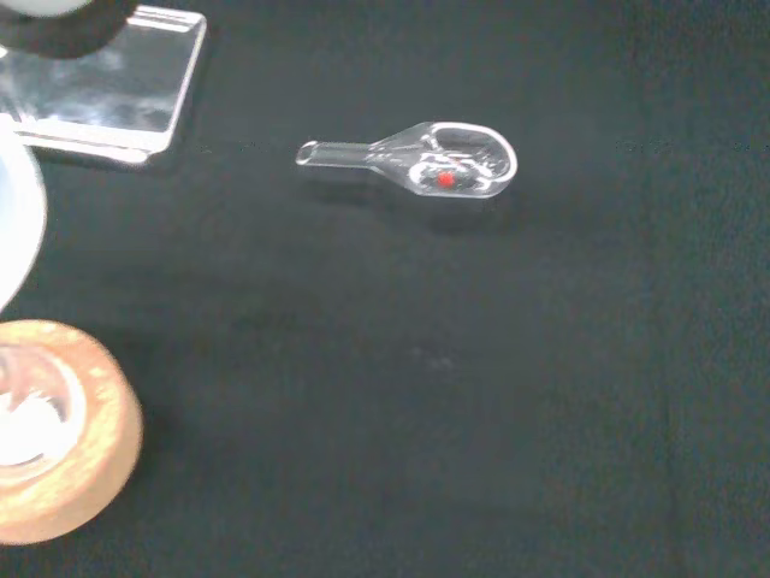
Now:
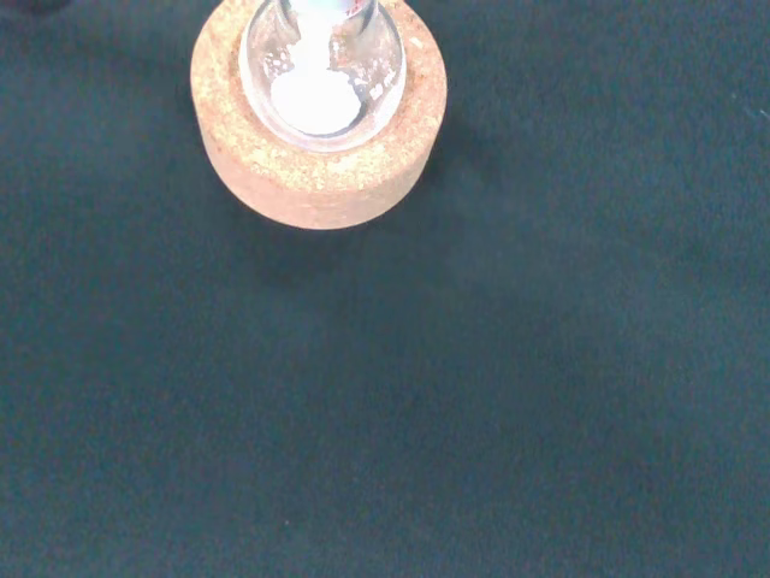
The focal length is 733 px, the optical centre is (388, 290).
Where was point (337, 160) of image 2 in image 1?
[18, 493]
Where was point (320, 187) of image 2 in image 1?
[4, 520]
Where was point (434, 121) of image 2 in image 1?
[113, 439]
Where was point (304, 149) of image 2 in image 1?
out of view
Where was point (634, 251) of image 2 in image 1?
[330, 511]
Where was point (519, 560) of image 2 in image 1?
out of view
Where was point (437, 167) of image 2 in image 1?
[147, 463]
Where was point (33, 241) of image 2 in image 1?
out of view
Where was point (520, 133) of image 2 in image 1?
[226, 416]
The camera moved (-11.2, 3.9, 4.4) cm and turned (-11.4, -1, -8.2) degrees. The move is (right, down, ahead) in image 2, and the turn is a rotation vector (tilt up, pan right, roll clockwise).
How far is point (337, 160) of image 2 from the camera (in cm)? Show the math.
Same point in image 1: (18, 493)
Lens distortion: small
Corrected for the turn = (18, 493) rotated by (11.4, 1, 8.2) degrees = (30, 290)
Parallax in x = 30 − 337 = -307 px
Pixels from centre = 30 − 388 = -358 px
Depth = (focal length × move right − pixels from centre × move ahead) ÷ parallax = (733 × (-11.2) − (-358) × 4.4) ÷ (-307) = (-8209.6 − (-1575.2)) ÷ (-307) = -6634.4 ÷ (-307) = 21.6 cm
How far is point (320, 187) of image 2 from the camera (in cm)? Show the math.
Same point in image 1: (4, 520)
Lens distortion: small
Corrected for the turn = (4, 520) rotated by (11.4, 1, 8.2) degrees = (15, 314)
Parallax in x = 15 − 320 = -305 px
Pixels from centre = 15 − 388 = -373 px
Depth = (focal length × move right − pixels from centre × move ahead) ÷ parallax = (733 × (-11.2) − (-373) × 4.4) ÷ (-305) = (-8209.6 − (-1641.2)) ÷ (-305) = -6568.4 ÷ (-305) = 21.5 cm
